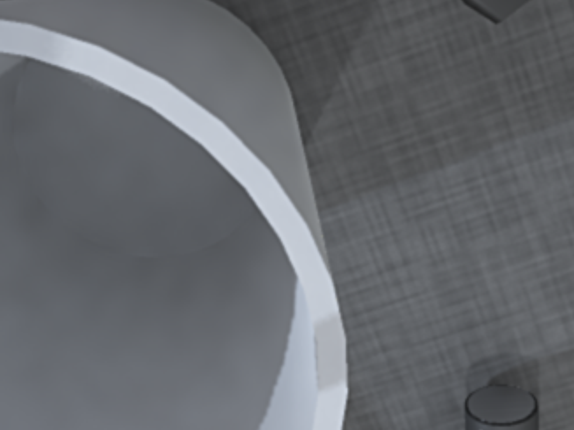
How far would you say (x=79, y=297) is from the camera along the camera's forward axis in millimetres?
177

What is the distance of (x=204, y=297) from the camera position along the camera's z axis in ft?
0.569

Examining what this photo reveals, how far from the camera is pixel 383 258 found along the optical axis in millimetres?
191

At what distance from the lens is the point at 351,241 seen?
190 mm

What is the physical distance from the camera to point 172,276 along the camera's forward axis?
183 millimetres

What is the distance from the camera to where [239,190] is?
0.602 ft
